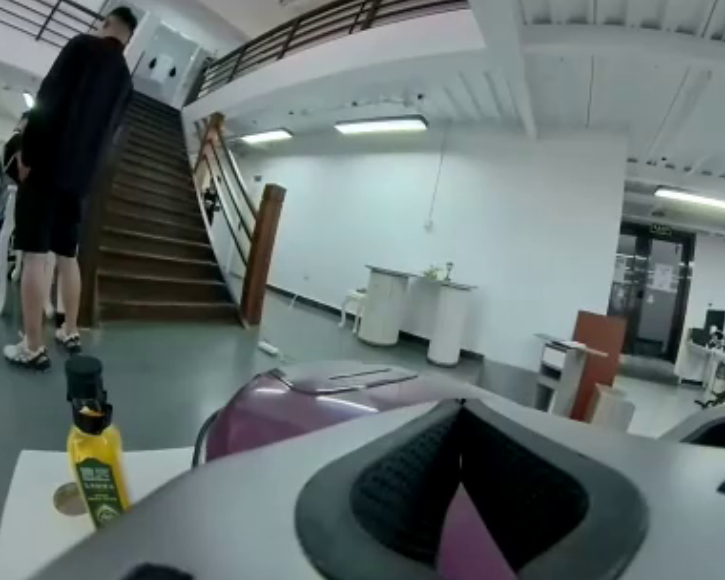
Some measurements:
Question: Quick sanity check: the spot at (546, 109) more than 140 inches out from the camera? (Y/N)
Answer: N

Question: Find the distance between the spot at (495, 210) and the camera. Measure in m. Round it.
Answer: 2.59 metres

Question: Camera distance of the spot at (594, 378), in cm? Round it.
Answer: 192 centimetres

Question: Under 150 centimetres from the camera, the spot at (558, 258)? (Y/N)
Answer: N

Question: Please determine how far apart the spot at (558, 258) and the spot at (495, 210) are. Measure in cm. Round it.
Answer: 80 centimetres

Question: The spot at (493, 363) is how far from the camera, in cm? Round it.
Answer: 259 centimetres

